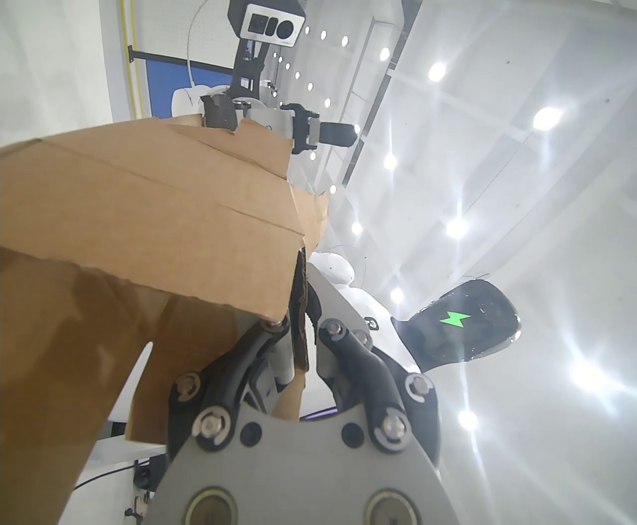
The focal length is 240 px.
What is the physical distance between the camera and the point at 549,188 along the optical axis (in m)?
3.301

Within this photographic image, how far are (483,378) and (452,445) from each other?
4.165ft

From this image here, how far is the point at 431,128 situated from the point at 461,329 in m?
5.291

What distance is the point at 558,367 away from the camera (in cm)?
295.1

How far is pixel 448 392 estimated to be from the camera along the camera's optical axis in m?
3.892

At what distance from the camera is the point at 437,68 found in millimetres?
4159

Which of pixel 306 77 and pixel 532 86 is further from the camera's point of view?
pixel 306 77

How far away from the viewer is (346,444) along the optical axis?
0.179 feet

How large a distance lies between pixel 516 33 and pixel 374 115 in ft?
8.846

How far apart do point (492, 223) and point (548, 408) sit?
9.308 ft

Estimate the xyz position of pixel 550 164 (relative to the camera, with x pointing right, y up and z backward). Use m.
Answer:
(3.667, 1.530, -3.261)

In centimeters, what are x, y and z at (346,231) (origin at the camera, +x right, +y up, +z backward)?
(107.3, 90.3, -607.3)

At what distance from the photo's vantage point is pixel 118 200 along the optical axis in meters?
0.070

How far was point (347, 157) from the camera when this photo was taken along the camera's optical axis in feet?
20.090

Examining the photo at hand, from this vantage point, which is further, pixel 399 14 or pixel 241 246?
pixel 399 14

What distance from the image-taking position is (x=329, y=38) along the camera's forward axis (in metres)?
5.428

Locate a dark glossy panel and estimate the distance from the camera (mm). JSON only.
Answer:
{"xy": [486, 342], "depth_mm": 494}

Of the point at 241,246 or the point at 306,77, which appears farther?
the point at 306,77
